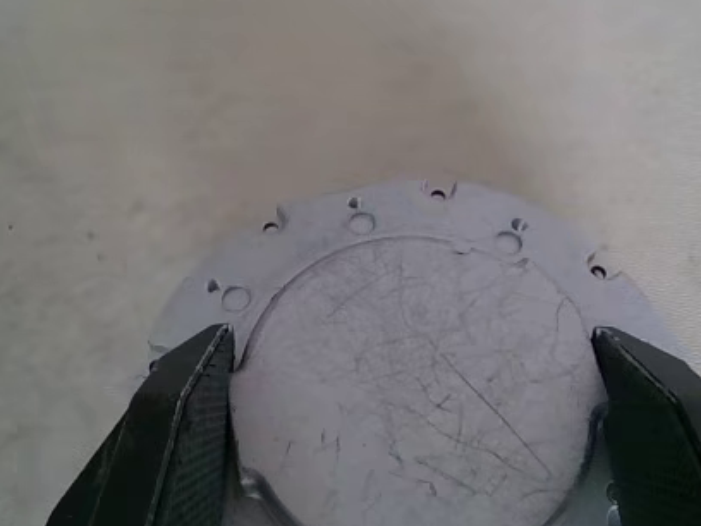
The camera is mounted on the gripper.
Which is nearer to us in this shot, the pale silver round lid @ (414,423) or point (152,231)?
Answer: The pale silver round lid @ (414,423)
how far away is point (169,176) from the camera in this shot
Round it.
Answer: 17 cm
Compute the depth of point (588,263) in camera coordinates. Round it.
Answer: 11 cm
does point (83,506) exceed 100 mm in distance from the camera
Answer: No
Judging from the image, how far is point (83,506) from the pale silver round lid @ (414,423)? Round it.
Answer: 4 cm
